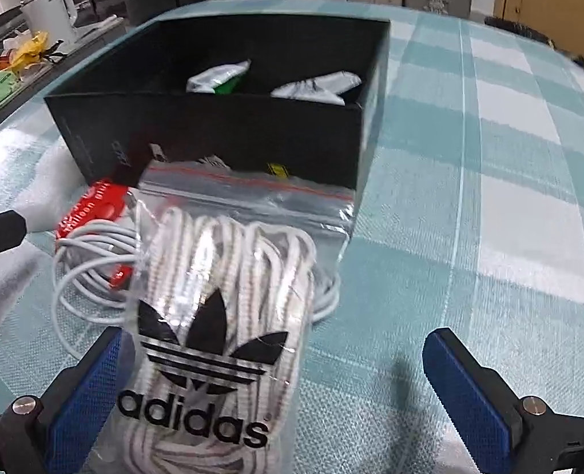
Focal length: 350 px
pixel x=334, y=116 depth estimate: 116 mm
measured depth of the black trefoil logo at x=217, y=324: 99 mm
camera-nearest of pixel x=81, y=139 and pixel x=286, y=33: pixel x=81, y=139
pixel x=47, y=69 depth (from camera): 706 mm
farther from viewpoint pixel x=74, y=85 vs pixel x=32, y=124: pixel x=32, y=124
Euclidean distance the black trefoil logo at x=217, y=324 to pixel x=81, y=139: 148 mm
